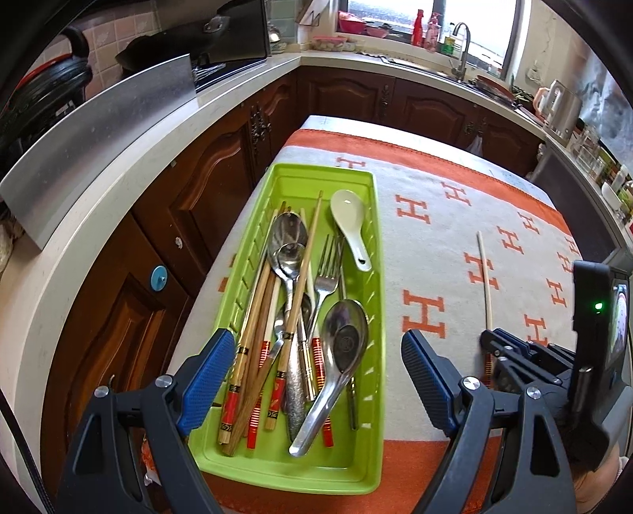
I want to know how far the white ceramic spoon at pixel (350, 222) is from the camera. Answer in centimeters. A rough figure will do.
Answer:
26 centimeters
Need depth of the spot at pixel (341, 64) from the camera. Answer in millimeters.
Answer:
638 millimeters
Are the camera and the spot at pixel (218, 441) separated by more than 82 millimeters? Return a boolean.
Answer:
true
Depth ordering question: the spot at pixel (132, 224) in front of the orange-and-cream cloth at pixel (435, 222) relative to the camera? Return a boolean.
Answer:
true
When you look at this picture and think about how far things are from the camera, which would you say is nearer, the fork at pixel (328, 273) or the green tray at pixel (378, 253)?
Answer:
the green tray
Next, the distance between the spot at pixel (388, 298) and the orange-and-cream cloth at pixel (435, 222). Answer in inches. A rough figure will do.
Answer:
6 inches
